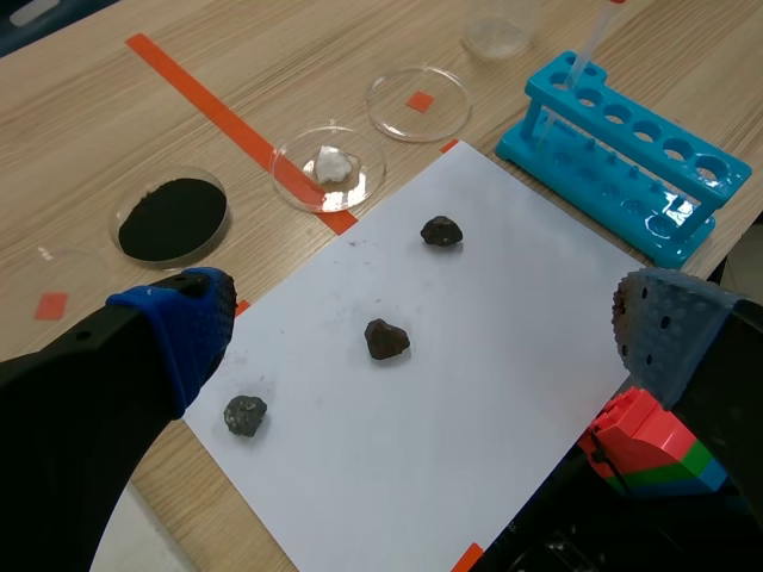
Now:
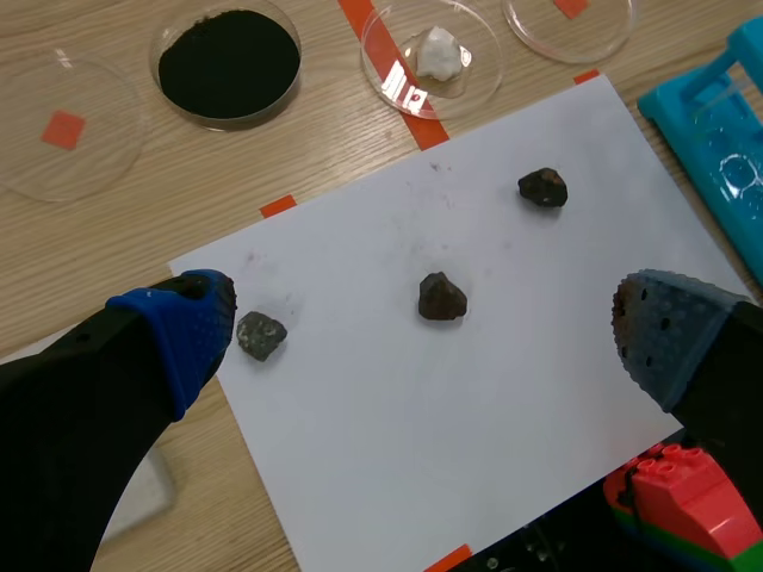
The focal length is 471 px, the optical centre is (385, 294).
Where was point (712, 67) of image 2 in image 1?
[529, 112]
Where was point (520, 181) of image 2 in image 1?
[421, 233]
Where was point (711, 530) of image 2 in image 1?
[662, 446]
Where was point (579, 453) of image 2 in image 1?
[545, 430]
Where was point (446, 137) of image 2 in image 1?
[355, 220]
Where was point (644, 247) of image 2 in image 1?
[538, 251]
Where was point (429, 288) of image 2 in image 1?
[372, 333]
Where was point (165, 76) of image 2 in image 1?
[125, 243]
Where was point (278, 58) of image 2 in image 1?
[210, 203]
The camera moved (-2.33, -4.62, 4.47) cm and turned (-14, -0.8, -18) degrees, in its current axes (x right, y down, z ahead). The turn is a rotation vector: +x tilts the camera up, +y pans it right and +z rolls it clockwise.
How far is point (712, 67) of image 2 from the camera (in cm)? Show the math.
Same point in image 1: (529, 112)
Lens distortion: small
Corrected for the turn = (529, 112) rotated by (14, 0.8, 18) degrees = (630, 29)
Shift in x = 630 - 712 = -82 px
Pixels from centre = 630 - 385 = 245 px
Depth = (focal length × move right - pixels from centre × move ahead) / shift = (471 × (-2.33) - 245 × 4.47) / (-82) = (-1097.43 - 1095.15) / (-82) = -2192.58 / (-82) = 26.7 cm
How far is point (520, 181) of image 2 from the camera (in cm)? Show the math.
Same point in image 1: (421, 233)
Lens distortion: small
Corrected for the turn = (421, 233) rotated by (14, 0.8, 18) degrees = (467, 128)
Shift in x = 467 - 520 = -53 px
Pixels from centre = 467 - 385 = 82 px
Depth = (focal length × move right - pixels from centre × move ahead) / shift = (471 × (-2.33) - 82 × 4.47) / (-53) = (-1097.43 - 366.54) / (-53) = -1463.97 / (-53) = 27.6 cm
